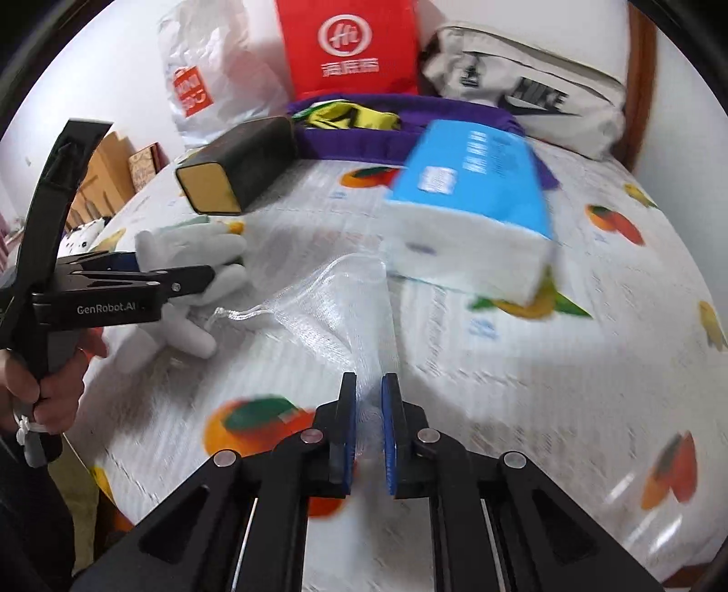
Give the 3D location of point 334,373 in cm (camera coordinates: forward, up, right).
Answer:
(13.8, -3.2, -1.8)

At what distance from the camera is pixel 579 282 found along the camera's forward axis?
160 mm

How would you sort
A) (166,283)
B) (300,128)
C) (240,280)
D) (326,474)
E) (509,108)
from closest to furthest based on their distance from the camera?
1. (326,474)
2. (166,283)
3. (240,280)
4. (300,128)
5. (509,108)

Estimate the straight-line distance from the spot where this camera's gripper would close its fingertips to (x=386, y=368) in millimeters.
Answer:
12

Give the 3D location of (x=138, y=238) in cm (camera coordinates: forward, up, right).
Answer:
(14.6, 5.2, -16.8)

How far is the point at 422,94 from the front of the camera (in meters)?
0.380

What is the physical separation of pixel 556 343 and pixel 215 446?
7.69 inches

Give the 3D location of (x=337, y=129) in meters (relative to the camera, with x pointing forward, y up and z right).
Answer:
(0.255, 0.194, -0.035)

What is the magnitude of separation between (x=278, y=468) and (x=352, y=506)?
0.064 metres

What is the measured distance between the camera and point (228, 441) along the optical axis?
0.119 m

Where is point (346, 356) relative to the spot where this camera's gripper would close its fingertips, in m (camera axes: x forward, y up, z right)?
(0.012, 0.013, -0.013)

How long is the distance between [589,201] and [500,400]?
259 millimetres

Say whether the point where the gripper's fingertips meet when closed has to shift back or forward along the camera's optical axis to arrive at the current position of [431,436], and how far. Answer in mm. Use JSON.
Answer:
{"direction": "back", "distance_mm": 57}

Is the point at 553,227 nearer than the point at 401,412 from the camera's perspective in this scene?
No

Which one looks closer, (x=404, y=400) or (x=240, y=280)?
(x=404, y=400)

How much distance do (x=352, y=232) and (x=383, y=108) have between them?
1.093 feet

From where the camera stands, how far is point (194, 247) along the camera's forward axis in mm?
175

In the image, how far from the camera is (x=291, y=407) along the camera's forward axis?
0.423 ft

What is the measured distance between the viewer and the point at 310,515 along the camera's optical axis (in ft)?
0.319

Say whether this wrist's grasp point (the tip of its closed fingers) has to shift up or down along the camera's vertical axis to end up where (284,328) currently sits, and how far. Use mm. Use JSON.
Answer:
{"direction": "up", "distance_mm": 26}

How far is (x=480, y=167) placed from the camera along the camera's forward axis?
0.140 m

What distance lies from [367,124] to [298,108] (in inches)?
6.79

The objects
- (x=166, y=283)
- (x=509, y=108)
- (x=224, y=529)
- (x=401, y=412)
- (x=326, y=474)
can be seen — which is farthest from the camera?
(x=509, y=108)

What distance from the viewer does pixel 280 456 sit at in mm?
63

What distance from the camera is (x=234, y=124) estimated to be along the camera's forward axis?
386mm

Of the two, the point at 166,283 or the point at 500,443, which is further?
the point at 166,283

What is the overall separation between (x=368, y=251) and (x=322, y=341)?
7.5 centimetres
